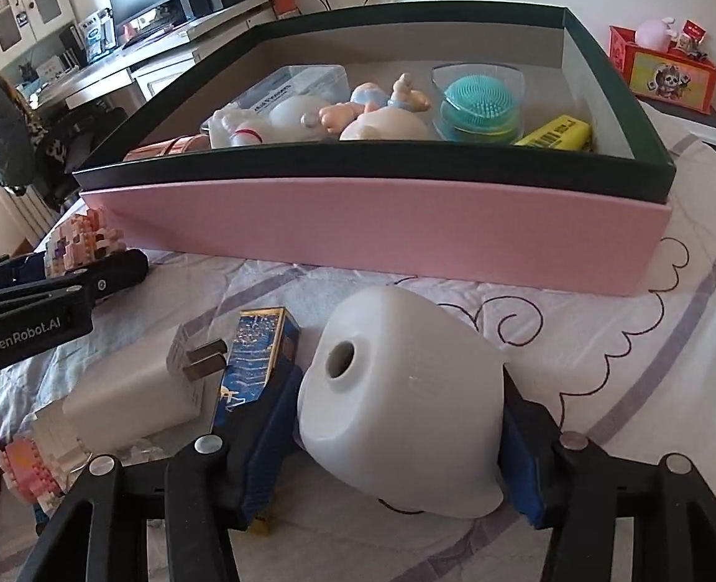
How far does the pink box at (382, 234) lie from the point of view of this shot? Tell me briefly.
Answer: It's about 13.3cm away.
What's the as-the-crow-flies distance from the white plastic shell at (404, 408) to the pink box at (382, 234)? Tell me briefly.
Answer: I'd say 7.4cm.
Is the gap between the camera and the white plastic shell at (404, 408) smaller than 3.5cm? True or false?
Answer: false
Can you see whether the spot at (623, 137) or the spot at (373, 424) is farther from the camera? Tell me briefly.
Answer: The spot at (623, 137) is the more distant one.
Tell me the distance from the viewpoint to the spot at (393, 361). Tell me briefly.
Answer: Approximately 7.6cm.
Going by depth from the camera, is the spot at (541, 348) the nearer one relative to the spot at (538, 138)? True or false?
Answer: true
